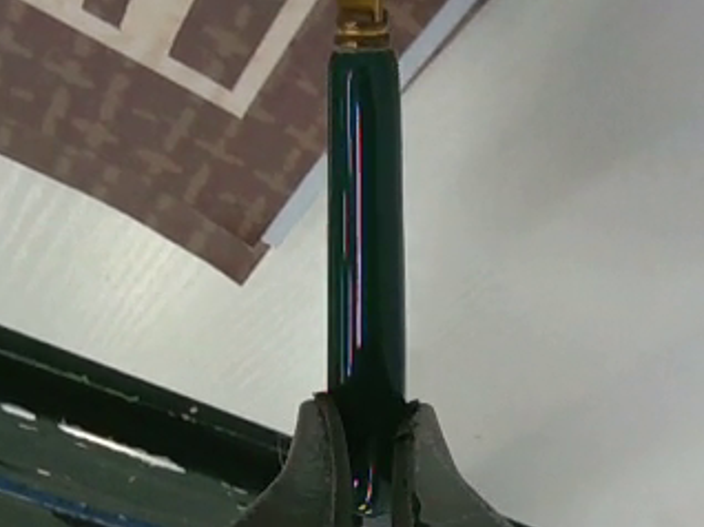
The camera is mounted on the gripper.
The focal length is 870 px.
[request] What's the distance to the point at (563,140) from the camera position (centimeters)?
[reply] 18.7 cm
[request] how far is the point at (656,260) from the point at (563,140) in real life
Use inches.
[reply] 1.8 in
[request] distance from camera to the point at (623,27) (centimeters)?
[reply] 16.5 cm
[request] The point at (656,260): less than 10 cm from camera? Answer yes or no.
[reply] no
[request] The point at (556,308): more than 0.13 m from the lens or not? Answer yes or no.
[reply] yes
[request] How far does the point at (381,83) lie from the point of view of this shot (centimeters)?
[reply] 14.2 cm
